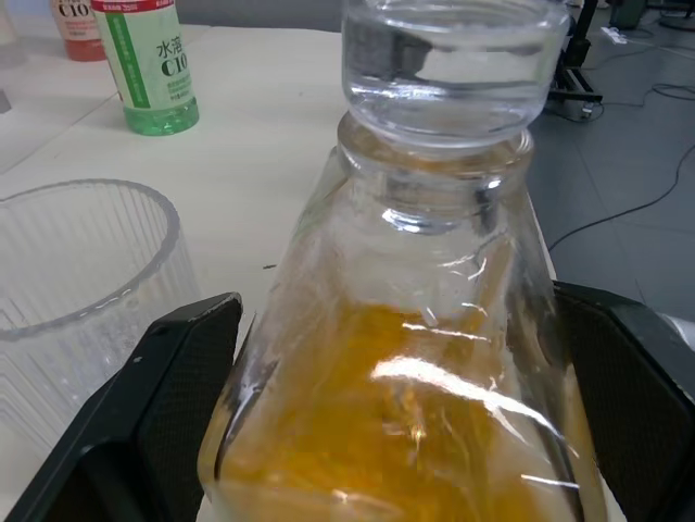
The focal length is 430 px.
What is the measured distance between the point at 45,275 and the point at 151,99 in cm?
25.7

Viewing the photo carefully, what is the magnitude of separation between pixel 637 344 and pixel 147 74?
38.0 centimetres

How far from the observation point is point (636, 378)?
0.064m

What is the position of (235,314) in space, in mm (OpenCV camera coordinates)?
(-25, 12, 97)

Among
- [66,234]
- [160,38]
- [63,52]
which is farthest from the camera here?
[63,52]

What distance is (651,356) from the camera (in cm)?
6.3

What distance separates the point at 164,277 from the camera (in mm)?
118

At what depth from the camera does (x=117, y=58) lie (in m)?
0.334

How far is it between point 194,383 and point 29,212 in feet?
0.362

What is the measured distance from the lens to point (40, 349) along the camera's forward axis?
0.103m

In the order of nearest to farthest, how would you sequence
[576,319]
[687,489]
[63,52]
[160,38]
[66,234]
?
[687,489]
[576,319]
[66,234]
[160,38]
[63,52]

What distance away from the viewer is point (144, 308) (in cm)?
11.5

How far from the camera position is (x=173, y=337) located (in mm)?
71

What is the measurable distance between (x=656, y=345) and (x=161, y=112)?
1.265ft

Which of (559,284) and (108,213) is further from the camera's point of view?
(108,213)

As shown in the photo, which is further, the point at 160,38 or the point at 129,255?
the point at 160,38

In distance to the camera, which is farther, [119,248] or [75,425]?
[119,248]

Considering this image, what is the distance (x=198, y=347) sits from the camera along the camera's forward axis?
2.94 inches

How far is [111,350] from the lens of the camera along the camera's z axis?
11.4 cm

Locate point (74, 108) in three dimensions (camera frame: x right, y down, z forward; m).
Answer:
(-0.264, -0.150, 0.412)

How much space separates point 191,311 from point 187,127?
345mm

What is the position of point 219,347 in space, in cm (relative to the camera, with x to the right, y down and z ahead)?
(-2.5, 1.7, 8.6)

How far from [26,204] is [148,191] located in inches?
1.56
